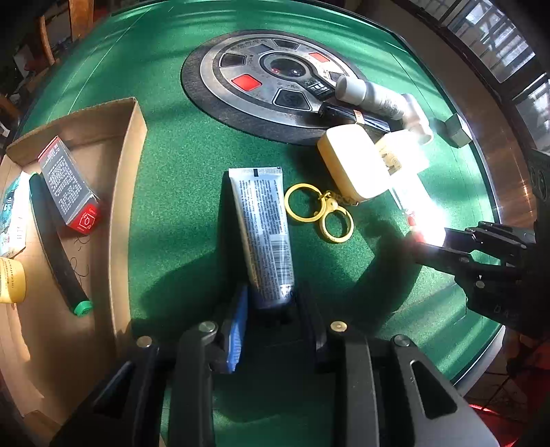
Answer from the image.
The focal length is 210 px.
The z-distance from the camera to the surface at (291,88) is 17 centimeters.
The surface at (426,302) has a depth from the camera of 16 centimeters.
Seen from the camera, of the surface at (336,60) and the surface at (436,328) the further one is the surface at (336,60).
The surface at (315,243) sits 15 centimeters from the camera.
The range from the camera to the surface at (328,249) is 15 centimeters.
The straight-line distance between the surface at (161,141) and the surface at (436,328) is 31 centimeters.
